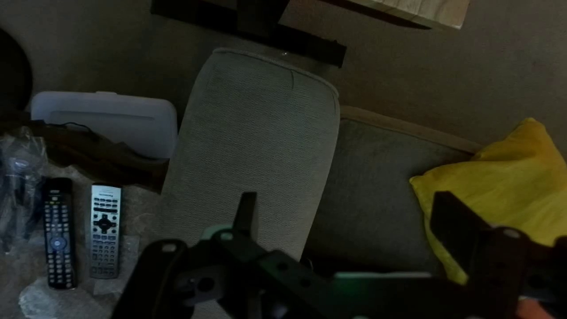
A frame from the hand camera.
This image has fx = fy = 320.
Question: Is the silver remote at x=106, y=233 farther from the camera than the surface at x=403, y=31, or is it the other way around?
Answer: The surface at x=403, y=31.

Question: Find the distance between the surface at x=332, y=98 and the camera. (in centimeters)
Answer: 49.8 centimeters.

Question: From where the camera stands, is the surface at x=459, y=73 or the surface at x=152, y=161 closer?
Answer: The surface at x=152, y=161.

Question: Along the viewing direction, how far away is the surface at x=484, y=68 (centimeters)?
Answer: 118.5 centimeters.

Question: Please estimate how far the silver remote at x=106, y=233 lies from the surface at x=57, y=133. (in centimeters)
Answer: 28.0 centimeters.

